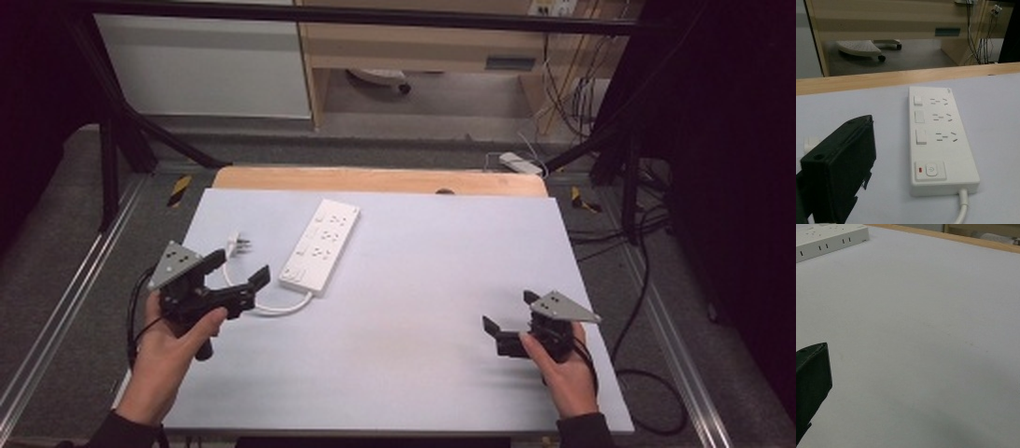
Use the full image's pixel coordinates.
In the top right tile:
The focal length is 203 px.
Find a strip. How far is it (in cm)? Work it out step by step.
Pixel: (935, 135)
Opposite edges: (909, 141), (967, 138)
Apparent size = √((967 - 909)² + (141 - 138)²) = 58 px
Actual size ≈ 8.6 cm
Distance from the camera = focal length × actual size / apparent size = 203 × 8.6 / 58 = 30.1 cm
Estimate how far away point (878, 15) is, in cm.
130.6
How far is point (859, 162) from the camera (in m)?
0.079
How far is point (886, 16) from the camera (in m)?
1.330
